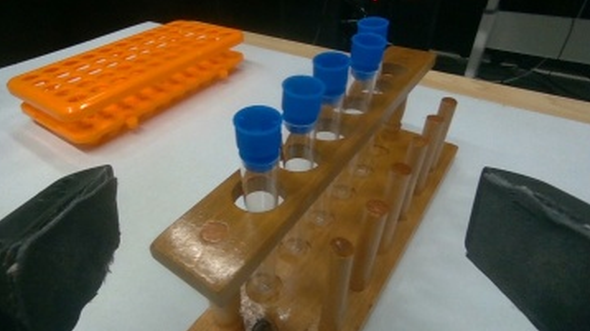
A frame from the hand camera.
the blue cap located at (256, 119), width
Tell me briefly.
I'd estimate 1.6 cm.
camera to the orange rack located at (89, 96) distance pls
Tell me briefly.
It's roughly 32.1 cm from the lens.
How long is the blue cap located at (256, 119), measured along its longest visible side? Tell me briefly.
It's about 2.3 cm long.
